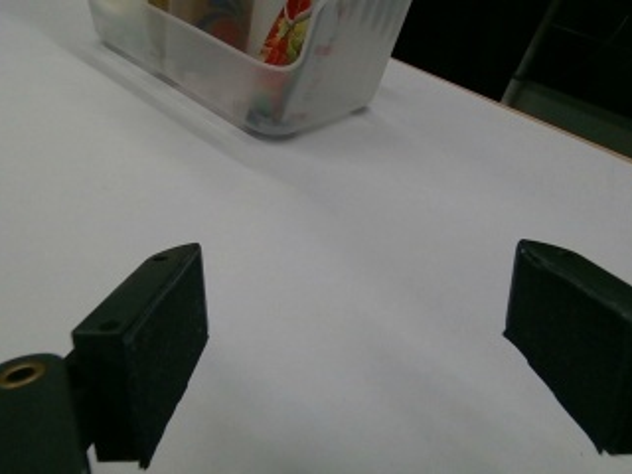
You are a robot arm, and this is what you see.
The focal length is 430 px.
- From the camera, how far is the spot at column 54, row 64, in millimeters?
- about 313 mm
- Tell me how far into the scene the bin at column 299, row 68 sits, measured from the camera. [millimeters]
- about 248 mm
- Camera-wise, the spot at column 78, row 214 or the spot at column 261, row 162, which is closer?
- the spot at column 78, row 214
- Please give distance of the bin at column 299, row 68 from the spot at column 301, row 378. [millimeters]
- about 175 mm
